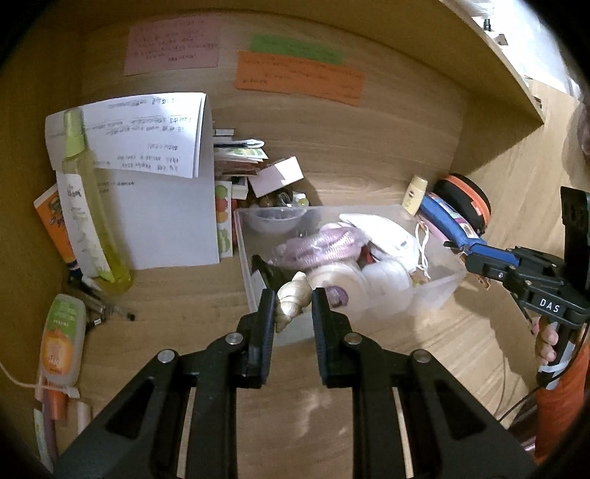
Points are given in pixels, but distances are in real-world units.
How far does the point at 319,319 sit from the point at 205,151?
0.609 feet

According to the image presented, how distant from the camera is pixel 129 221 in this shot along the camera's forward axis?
21.8 cm

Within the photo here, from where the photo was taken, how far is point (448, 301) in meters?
0.288

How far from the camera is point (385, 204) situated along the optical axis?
1.605 feet

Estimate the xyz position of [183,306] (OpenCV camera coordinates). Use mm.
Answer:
(-129, 76, 230)

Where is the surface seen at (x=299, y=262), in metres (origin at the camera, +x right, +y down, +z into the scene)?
(0.004, 0.022, 0.218)

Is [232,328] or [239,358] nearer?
[239,358]

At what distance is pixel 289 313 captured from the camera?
110mm

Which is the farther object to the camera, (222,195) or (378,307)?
(222,195)

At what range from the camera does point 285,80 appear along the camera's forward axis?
282mm

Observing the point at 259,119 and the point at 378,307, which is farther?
the point at 259,119

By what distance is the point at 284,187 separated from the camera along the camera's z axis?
339mm

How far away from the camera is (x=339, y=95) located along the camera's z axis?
316 mm

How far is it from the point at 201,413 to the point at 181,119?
17.8 centimetres

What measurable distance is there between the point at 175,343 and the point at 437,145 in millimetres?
612

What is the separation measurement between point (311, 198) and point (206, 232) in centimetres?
22.5

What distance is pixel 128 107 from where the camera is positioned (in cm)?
12.5
